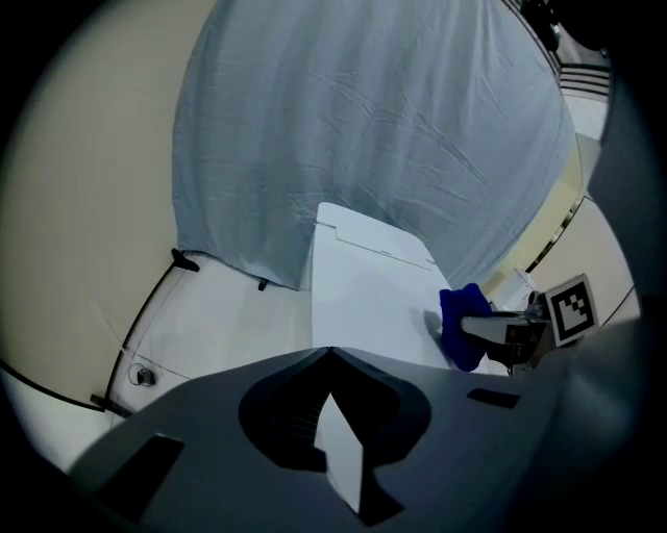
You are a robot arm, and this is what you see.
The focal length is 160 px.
[request] the depth at pixel (233, 365) (m)? A rough figure will do. Return JSON.
[reply] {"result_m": 0.44}
[request] Depth reading at pixel (292, 302) (m)? A rough figure will do. Return JSON.
[reply] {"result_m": 0.69}
[request] Compared with pixel (448, 135), is the cloth @ (453, 334) closer to the camera? Return JSON.
[reply] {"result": true}
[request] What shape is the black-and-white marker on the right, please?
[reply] The marker is square.
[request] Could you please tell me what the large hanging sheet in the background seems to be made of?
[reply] It seems to be made of fabric, with visible creases.
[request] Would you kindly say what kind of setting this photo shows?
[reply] An indoor room with a pale floor
